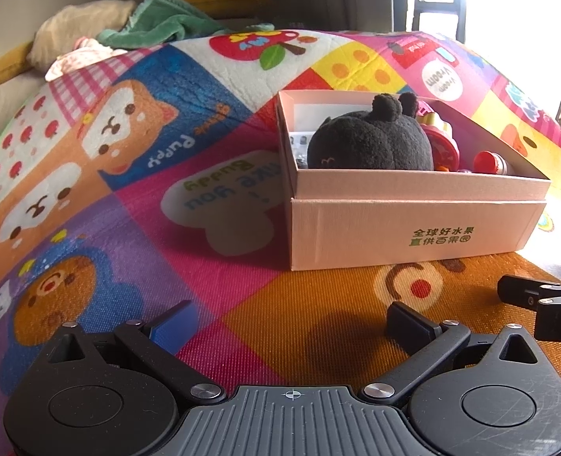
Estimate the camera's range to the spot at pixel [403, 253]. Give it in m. 0.177 m
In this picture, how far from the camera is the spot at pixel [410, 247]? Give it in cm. 17.3 cm
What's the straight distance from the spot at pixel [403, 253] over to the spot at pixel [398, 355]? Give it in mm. 68 mm
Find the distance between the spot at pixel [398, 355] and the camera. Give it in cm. 13.3 cm
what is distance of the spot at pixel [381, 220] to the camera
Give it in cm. 15.8 cm
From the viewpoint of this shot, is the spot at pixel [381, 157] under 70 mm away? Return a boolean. False
